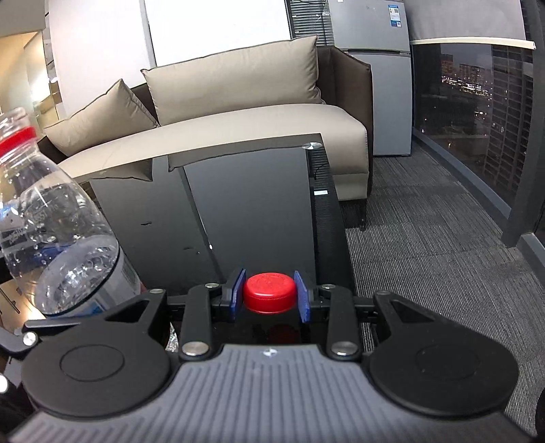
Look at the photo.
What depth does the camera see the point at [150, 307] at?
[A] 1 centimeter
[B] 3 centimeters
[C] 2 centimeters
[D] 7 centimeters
D
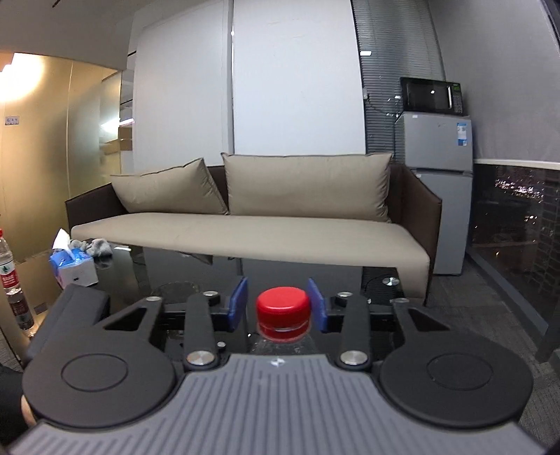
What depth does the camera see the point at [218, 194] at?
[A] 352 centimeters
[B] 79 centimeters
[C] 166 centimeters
C
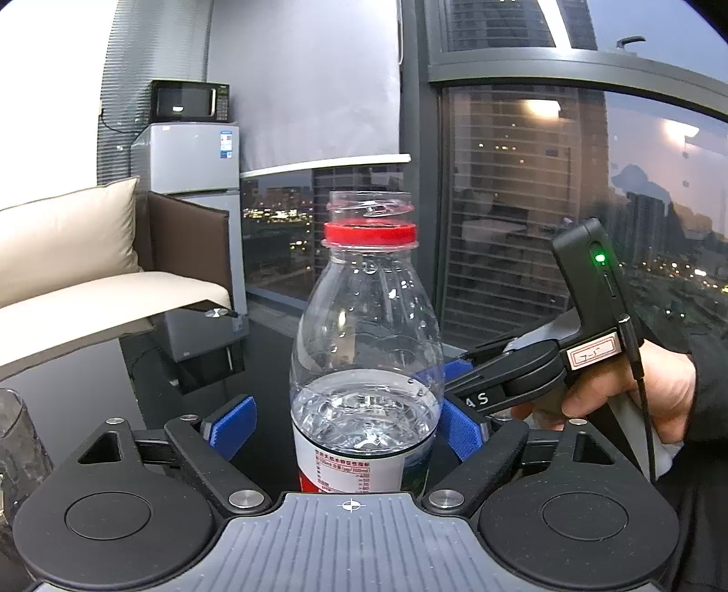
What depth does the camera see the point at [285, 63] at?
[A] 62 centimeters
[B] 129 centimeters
B
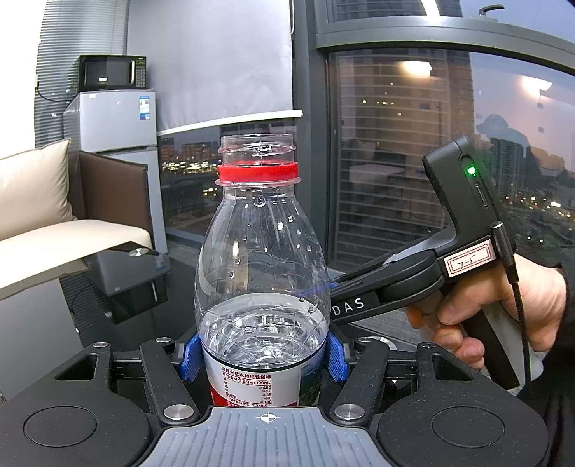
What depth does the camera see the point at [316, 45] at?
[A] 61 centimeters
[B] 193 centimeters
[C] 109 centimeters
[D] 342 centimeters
C
